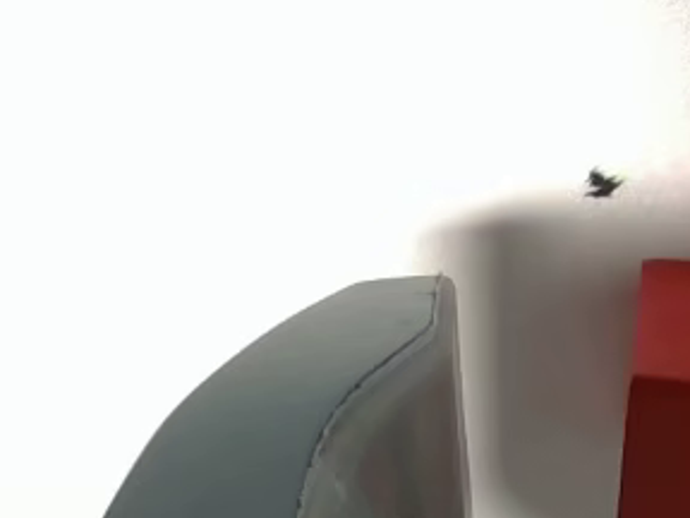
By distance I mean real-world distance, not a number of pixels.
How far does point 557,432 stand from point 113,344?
0.093m

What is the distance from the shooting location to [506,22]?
0.147 meters

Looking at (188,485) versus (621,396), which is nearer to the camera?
(188,485)

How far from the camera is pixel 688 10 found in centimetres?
13.7

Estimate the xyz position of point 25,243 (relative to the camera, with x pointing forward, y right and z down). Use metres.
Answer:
(0.196, -0.063, -0.002)

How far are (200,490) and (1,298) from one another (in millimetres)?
132

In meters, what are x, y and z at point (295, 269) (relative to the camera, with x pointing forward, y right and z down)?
(0.178, -0.009, 0.002)

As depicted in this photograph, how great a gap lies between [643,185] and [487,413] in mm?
54

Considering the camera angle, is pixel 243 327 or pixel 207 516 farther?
pixel 243 327

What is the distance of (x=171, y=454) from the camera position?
9.2 centimetres

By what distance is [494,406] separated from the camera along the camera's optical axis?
177mm

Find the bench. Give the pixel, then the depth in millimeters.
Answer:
[46,85], 179 millimeters

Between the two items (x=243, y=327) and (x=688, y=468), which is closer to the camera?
(x=688, y=468)

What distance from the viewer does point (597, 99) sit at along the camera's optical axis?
147 mm

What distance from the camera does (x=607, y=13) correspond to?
0.464 ft

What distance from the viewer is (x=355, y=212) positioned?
0.169m

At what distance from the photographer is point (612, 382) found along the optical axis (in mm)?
167
